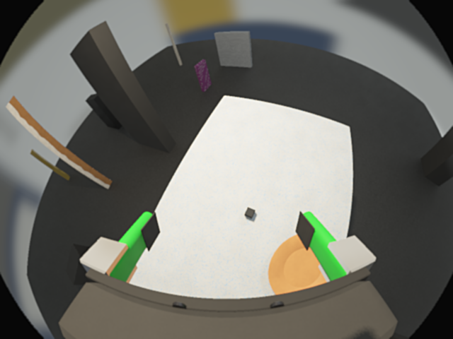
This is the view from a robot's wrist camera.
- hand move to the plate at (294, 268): Right: 15 cm; down: 22 cm; forward: 12 cm.
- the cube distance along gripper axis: 22 cm.
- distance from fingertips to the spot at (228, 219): 27 cm.
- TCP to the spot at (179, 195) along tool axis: 29 cm.
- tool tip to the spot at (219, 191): 30 cm.
